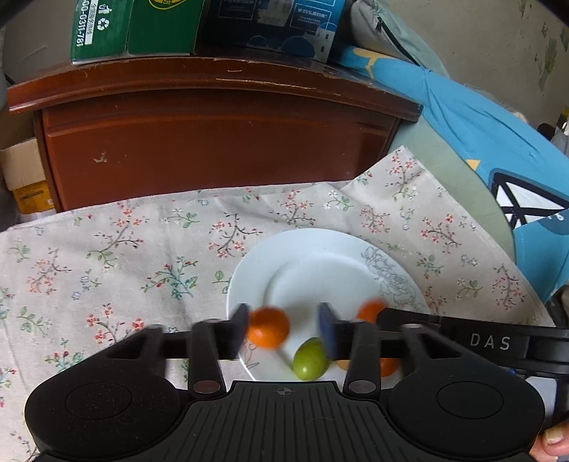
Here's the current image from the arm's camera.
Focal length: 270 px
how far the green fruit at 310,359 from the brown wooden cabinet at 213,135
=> 228 millimetres
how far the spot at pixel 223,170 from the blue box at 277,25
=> 313 millimetres
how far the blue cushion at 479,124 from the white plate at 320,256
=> 264 millimetres
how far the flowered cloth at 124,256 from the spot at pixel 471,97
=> 446 millimetres
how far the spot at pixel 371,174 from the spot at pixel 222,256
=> 239 millimetres
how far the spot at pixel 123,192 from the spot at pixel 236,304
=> 180 millimetres
